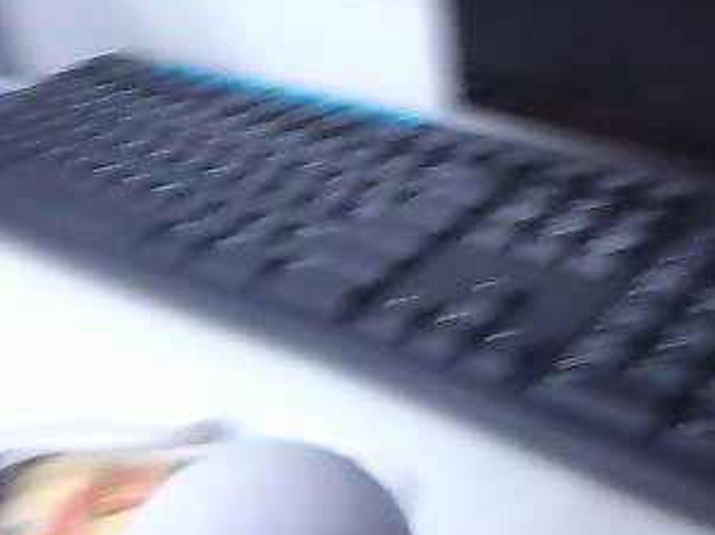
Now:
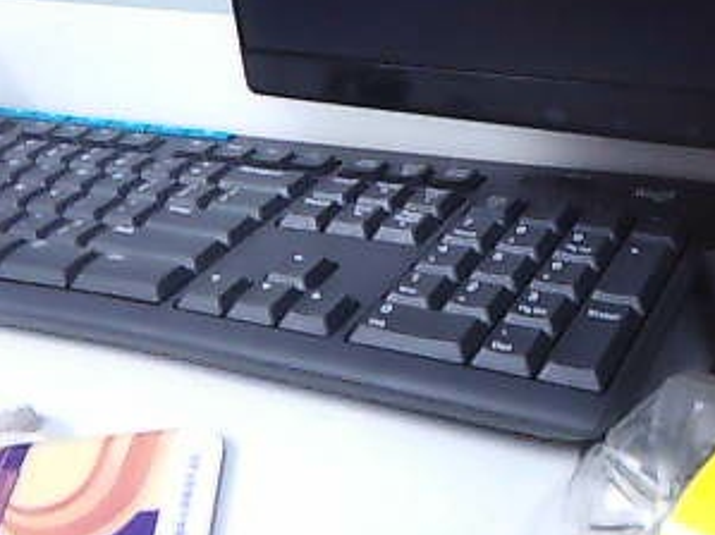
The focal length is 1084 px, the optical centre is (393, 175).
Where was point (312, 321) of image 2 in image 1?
[493, 361]
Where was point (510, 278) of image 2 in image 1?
out of view
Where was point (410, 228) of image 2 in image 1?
[608, 258]
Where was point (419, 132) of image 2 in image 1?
hidden
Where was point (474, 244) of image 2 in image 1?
[679, 288]
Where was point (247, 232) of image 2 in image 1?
[433, 246]
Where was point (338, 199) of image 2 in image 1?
[533, 213]
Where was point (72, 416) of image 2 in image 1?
[250, 430]
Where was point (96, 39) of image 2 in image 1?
[299, 13]
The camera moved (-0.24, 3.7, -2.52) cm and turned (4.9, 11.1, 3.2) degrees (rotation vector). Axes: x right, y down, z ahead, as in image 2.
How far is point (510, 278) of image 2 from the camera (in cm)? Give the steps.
Same point in image 1: out of view, so can't triangulate
Depth ≈ 34.1 cm
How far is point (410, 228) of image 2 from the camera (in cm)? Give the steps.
Same point in image 1: (608, 258)
Lens distortion: small
With the camera's turn undone = (608, 258) rotated by (-4.9, -11.1, -3.2) degrees = (403, 344)
Shift in y = 344 − 228 = 116 px
Pixels from centre = 344 − 175 = 169 px
Depth = (focal length × move down − pixels from centre × move ahead) / shift = (1084 × 3.7 − 169 × (-2.52)) / 116 = (4010.8 − (-425.88)) / 116 = 4436.68 / 116 = 38.2 cm
